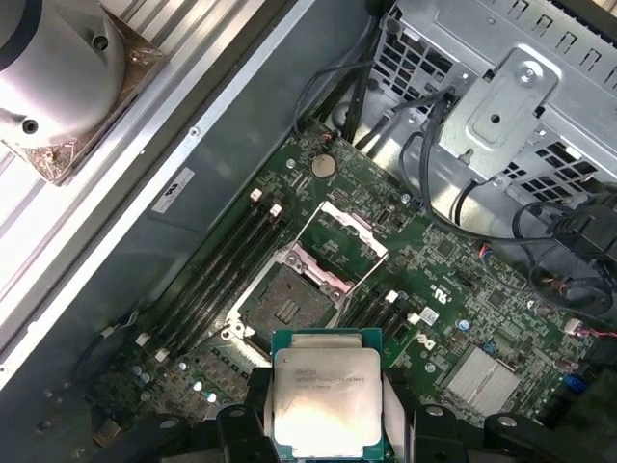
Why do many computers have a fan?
A fan moves air through the computer to carry heat away from its parts.
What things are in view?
A processor in a black gripper, a motherboard with an open socket and memory slots, black cables, a metal case and part of a silver machine on a metal surface.
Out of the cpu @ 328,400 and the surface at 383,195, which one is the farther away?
The surface at 383,195.
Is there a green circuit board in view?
Yes, there is.
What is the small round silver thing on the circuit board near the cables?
A coin cell battery.
